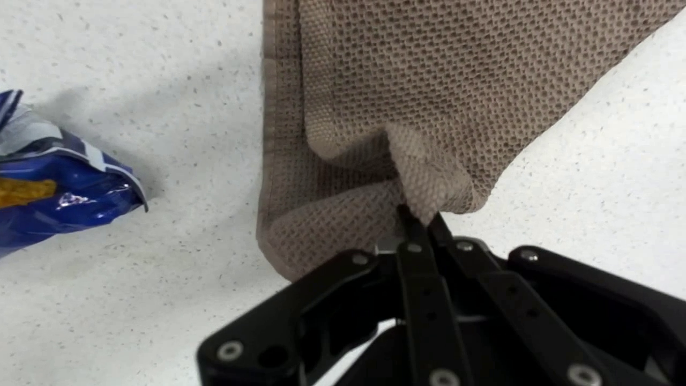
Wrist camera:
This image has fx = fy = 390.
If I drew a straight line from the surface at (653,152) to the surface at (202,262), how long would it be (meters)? I'd say 0.355 meters.
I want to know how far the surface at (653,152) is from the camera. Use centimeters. I'd say 30.6 centimeters.
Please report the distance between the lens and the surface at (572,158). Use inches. It's about 11.7 inches away.
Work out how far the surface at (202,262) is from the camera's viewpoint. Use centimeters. It's 28.6 centimeters away.
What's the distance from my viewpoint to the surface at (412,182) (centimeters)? The depth is 16.1 centimeters.
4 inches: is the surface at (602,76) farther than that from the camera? Yes.
